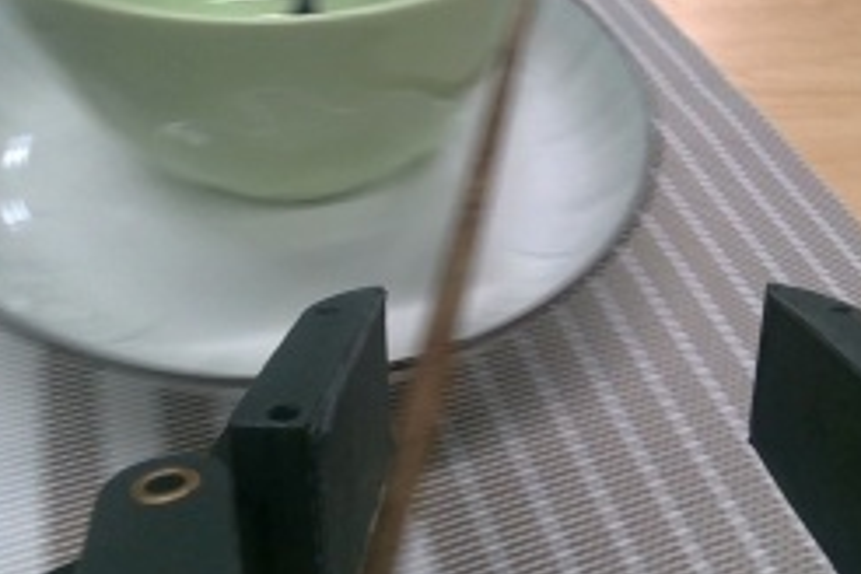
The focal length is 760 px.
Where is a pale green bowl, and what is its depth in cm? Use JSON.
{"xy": [278, 103], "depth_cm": 14.6}
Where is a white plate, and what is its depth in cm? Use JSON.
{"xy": [155, 274], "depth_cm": 17.6}
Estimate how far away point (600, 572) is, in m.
0.149
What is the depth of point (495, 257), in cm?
18.8
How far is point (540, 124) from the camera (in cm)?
21.9
